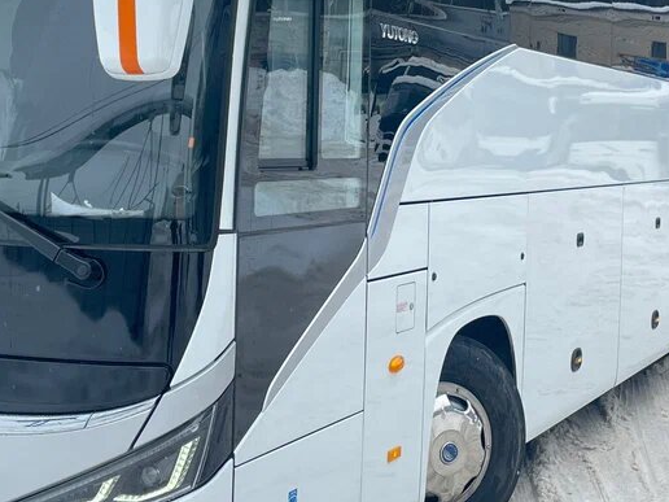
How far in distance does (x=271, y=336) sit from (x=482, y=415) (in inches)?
78.3

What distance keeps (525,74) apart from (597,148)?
1.23 metres

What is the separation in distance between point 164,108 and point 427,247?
174 centimetres

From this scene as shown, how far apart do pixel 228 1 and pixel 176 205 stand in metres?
0.64

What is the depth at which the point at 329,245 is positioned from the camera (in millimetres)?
4107

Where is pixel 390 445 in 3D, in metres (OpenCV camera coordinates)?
(0.21, 0.73, 4.56)

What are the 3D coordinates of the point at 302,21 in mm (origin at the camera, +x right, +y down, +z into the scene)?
(-106, -765, 3920)

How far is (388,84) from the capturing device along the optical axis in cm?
452

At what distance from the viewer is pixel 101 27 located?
2.79 m

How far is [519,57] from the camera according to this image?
579 centimetres

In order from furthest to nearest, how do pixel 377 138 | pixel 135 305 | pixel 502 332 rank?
1. pixel 502 332
2. pixel 377 138
3. pixel 135 305

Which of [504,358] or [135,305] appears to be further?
[504,358]

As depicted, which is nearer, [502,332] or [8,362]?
[8,362]

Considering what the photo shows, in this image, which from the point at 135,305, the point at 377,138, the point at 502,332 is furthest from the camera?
the point at 502,332

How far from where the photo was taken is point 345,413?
4.23m

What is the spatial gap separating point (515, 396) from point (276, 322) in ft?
7.02

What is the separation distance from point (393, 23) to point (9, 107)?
1653 millimetres

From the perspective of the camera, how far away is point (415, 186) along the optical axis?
4754 millimetres

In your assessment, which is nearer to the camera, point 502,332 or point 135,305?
point 135,305

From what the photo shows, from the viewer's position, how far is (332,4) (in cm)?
410

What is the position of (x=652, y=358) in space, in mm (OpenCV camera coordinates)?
(2241, 752, 8419)

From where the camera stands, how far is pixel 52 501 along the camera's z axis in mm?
3449

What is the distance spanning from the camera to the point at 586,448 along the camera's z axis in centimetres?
731
